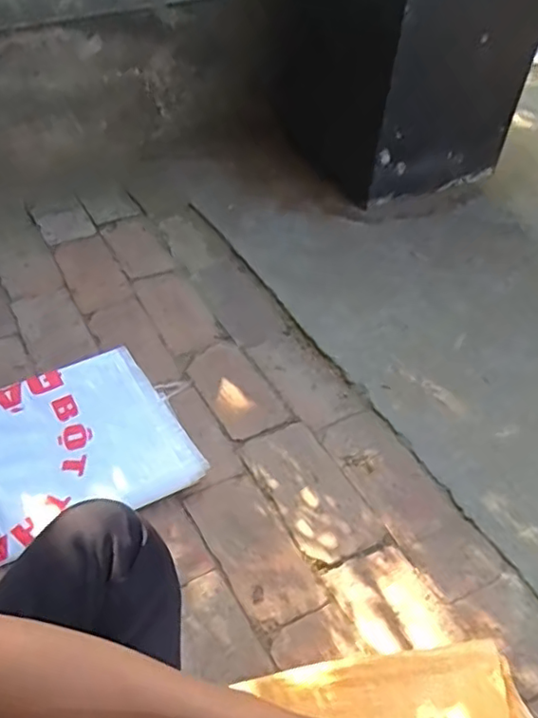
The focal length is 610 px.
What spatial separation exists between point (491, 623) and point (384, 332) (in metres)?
0.470

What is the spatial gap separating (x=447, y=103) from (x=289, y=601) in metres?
0.952

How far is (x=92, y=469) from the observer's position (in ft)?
2.486

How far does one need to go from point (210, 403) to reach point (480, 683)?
1.708ft

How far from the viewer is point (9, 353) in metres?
0.949

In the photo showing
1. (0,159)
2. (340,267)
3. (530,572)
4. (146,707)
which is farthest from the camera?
(0,159)

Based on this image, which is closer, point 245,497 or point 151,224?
point 245,497

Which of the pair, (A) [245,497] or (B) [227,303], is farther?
(B) [227,303]

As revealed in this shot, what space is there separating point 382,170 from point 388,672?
0.938 m

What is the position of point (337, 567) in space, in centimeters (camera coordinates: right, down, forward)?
(8.0, 24.8, 71.1)

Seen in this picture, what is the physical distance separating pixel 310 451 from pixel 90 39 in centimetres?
89.5

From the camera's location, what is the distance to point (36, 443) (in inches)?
30.23

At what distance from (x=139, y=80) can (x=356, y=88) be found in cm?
43.3

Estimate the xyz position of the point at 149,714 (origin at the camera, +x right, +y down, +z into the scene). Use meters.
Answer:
(-0.078, 0.232, 0.377)

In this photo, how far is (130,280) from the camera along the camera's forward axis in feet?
3.609

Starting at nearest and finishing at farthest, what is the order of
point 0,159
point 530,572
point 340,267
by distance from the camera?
point 530,572 → point 340,267 → point 0,159

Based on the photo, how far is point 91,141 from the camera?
1326mm

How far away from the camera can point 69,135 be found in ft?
4.321

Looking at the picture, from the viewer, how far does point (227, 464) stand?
808 millimetres

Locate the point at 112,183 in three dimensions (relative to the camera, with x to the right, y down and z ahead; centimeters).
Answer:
(-34.5, -37.8, 136.9)

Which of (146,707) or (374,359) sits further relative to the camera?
(374,359)

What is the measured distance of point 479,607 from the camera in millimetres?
687

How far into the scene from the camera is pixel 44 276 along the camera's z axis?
1094 mm
